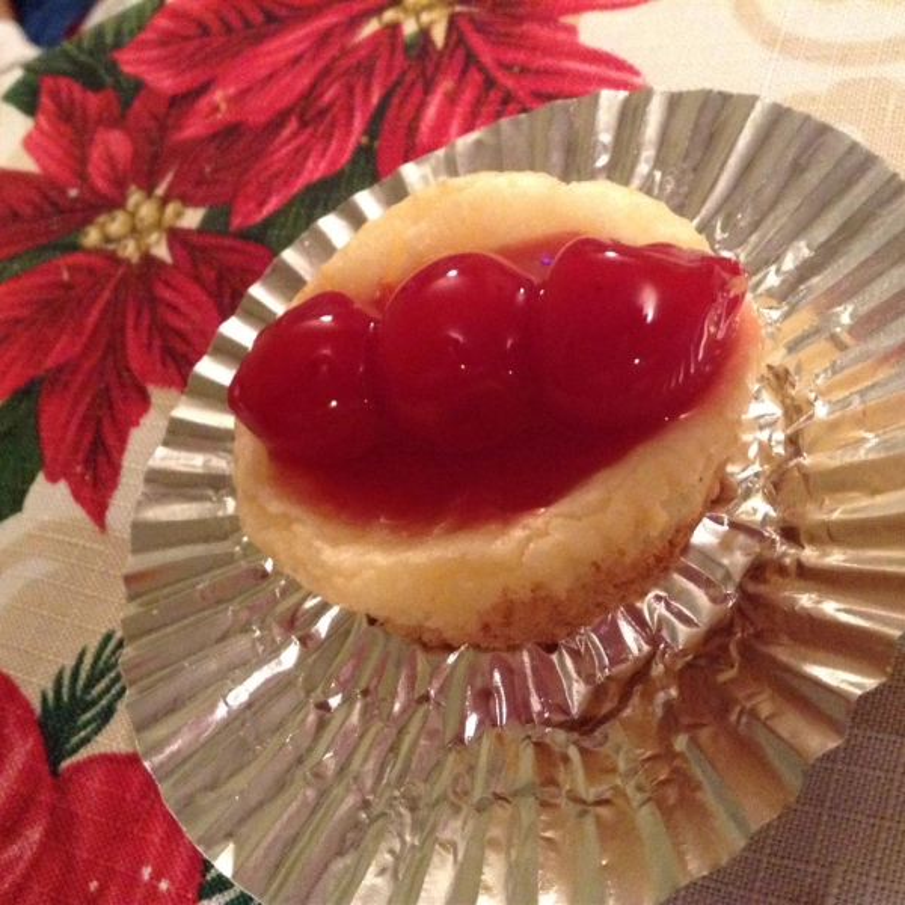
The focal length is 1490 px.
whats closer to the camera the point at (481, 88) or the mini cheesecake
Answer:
Of the point at (481, 88) and the mini cheesecake, the one in front from the camera's view is the mini cheesecake.
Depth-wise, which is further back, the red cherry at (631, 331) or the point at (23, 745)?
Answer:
Of the red cherry at (631, 331) and the point at (23, 745), the camera is farther from the point at (23, 745).
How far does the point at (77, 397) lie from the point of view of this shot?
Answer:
The point at (77, 397) lies at roughly 210 mm from the camera.
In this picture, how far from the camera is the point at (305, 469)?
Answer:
The point at (305, 469) has a depth from the camera of 154 mm.
